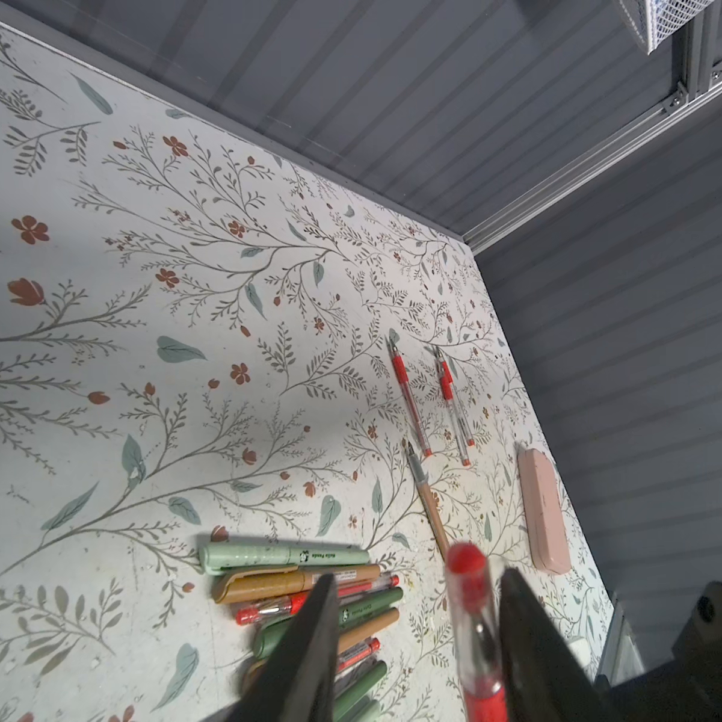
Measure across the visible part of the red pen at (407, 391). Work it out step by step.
True size ≈ 13.7 cm
Edges: (389, 337), (429, 456)
Size in pixels = sqrt((429 - 389)^2 + (456 - 337)^2) = 126 px
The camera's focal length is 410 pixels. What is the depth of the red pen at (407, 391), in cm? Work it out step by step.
Depth = focal length * true size / size in pixels = 410 * 13.7 / 126 = 44.6 cm
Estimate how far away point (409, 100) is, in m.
0.51
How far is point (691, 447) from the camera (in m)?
0.71
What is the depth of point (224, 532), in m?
0.26
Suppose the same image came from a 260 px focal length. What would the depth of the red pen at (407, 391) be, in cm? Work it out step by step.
Depth = focal length * true size / size in pixels = 260 * 13.7 / 126 = 28.3 cm
